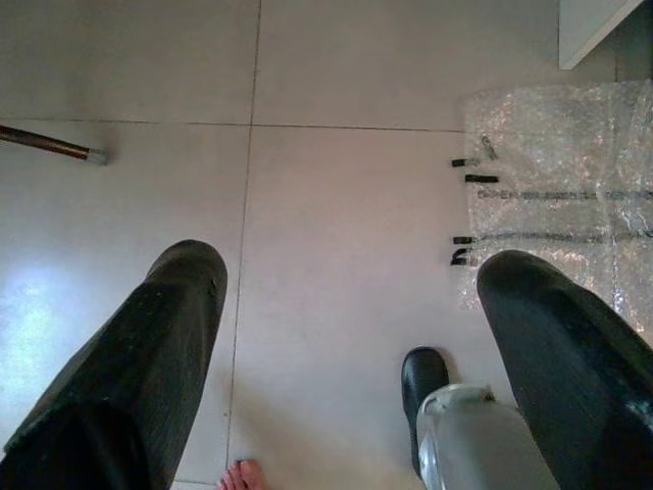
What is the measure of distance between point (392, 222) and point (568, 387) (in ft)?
1.900

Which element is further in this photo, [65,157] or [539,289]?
[65,157]

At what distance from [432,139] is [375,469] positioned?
0.514 m

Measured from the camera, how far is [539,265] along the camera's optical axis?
3.43 inches

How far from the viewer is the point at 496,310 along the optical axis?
0.307ft

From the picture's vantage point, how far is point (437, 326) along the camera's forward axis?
2.054 feet

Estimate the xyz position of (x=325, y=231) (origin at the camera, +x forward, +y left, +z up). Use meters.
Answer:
(0.655, 0.007, 0.019)

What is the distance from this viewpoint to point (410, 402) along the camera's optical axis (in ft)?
1.925

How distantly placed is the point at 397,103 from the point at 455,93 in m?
0.091

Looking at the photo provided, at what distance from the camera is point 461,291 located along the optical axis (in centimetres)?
62.1

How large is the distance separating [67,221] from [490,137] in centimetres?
71.1

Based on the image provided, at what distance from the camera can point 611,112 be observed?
0.606 metres

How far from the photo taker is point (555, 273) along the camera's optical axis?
0.083 m

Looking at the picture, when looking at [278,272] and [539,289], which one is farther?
[278,272]

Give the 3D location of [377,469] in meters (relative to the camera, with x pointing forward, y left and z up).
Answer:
(0.628, -0.071, -0.345)

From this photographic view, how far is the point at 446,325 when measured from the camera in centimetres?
62.4

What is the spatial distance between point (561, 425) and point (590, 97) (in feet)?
2.259

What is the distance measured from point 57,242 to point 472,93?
0.732 meters

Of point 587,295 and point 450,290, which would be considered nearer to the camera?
point 587,295

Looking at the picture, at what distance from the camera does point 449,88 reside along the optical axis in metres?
0.644

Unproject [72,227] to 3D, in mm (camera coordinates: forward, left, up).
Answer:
(704, 443, 28)
